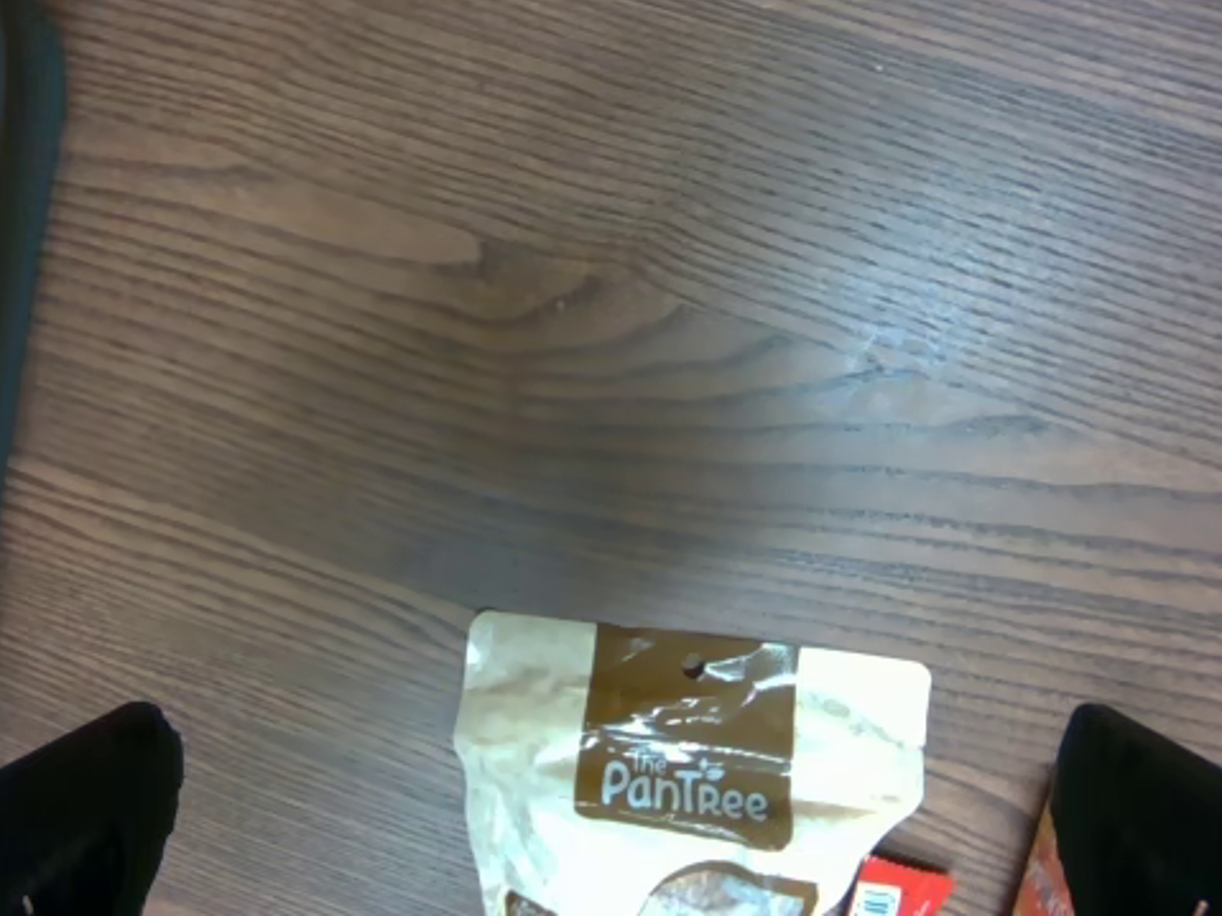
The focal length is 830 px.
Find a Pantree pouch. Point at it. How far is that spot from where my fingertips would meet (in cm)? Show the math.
Where the fingertips would meet: pixel (595, 752), depth ≈ 9.5 cm
Pantree pouch: pixel (692, 764), depth ≈ 27.1 cm
Forward = object depth - fingertip depth = 27.1 - 9.5 = 17.6 cm
Right of the fingertips ≈ 3.0 cm
Down from the fingertips ≈ 6.6 cm
Total distance = √(forward² + right² + down²) = √(17.6² + 3.0² + 6.6²) = 19.0 cm
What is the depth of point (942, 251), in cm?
25.5
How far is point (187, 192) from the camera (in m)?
0.274
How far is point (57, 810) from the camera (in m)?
0.076
